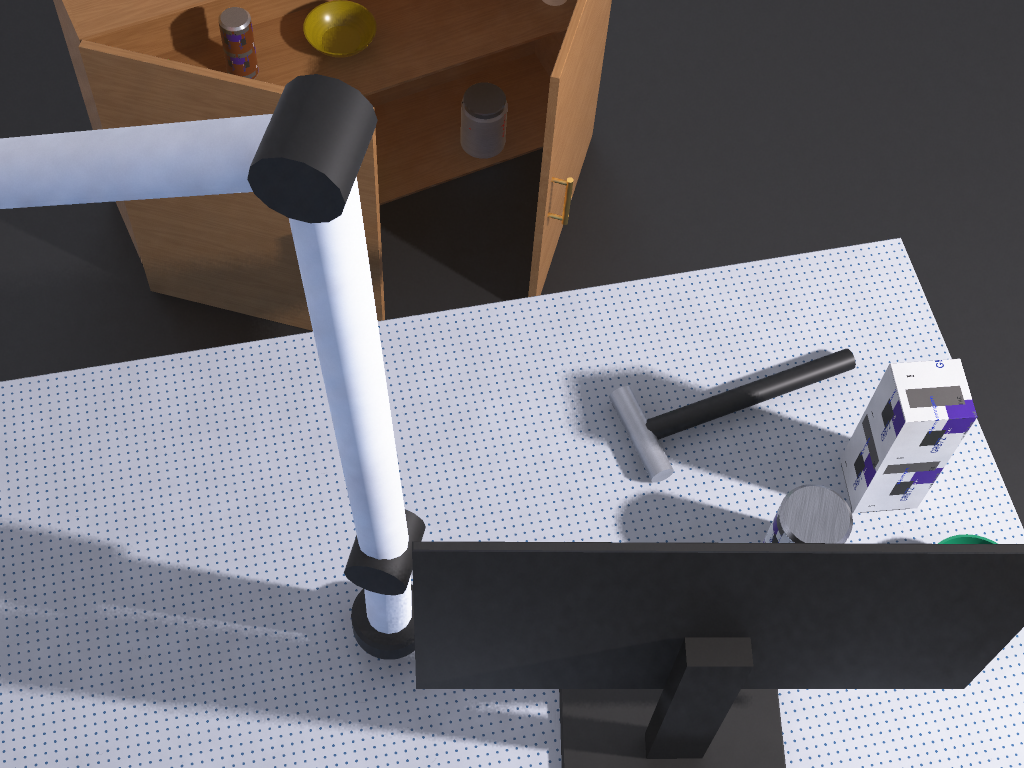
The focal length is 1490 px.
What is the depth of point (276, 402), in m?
1.649
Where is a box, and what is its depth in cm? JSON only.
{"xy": [907, 435], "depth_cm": 145.9}
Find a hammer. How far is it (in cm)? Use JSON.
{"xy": [714, 407], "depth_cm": 164.3}
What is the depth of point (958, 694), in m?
1.517
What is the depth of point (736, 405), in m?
1.650
